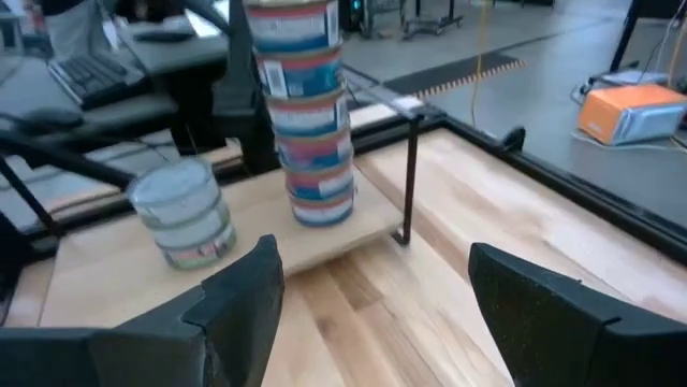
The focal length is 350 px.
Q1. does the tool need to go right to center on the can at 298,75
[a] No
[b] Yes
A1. a

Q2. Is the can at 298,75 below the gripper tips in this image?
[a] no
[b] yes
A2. a

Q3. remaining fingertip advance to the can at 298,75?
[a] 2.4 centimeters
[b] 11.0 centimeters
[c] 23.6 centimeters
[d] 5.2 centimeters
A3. c

